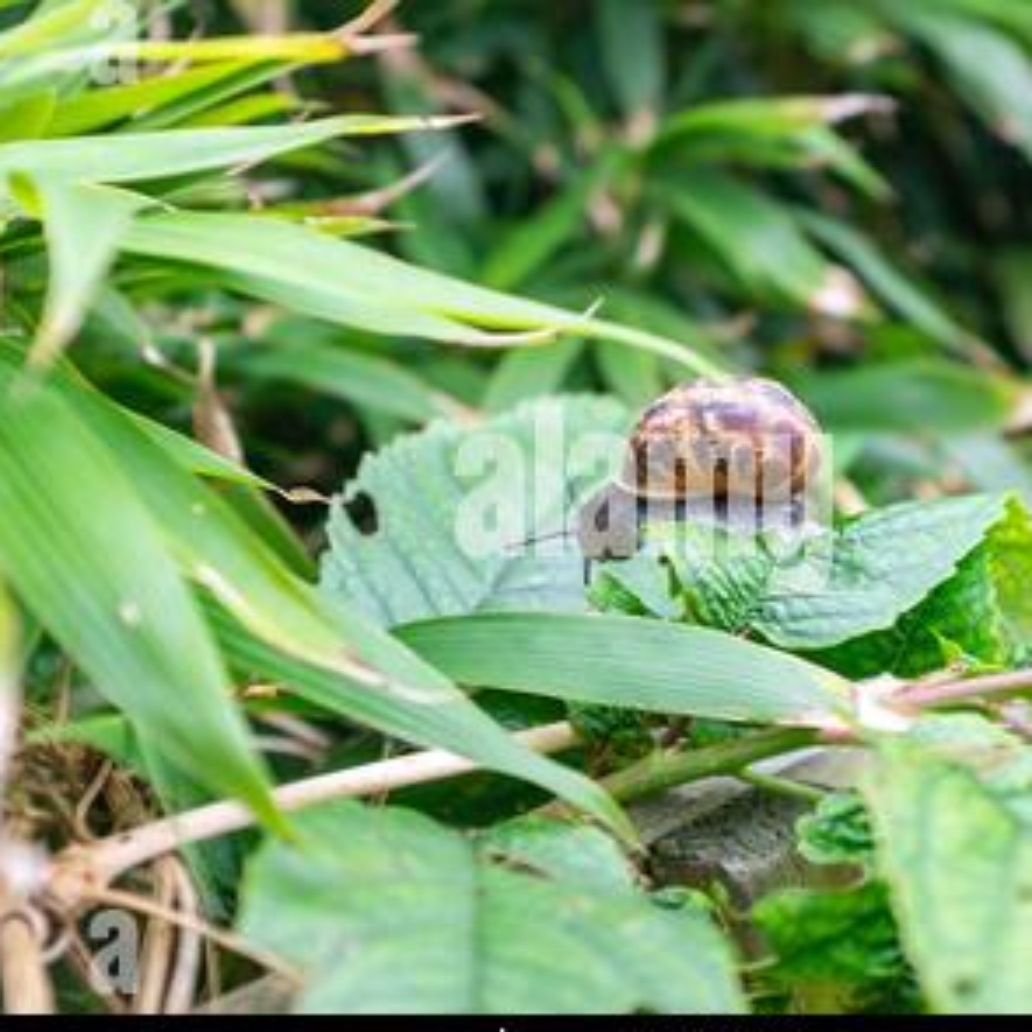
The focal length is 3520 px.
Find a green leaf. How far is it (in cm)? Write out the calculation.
Position in the image: (369, 281)
Edges: (131, 225), (711, 372)
Apparent size = sqrt((711 - 131)^2 + (372 - 225)^2) = 598 px
Real size ≈ 10.4 cm
Depth = focal length * real size / apparent size = 3520 * 10.4 / 598 = 61.2 cm
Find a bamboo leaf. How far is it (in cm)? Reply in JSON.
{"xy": [85, 557], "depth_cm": 53.7}
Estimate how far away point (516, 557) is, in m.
0.708
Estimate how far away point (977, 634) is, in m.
0.665
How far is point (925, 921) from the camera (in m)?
0.533
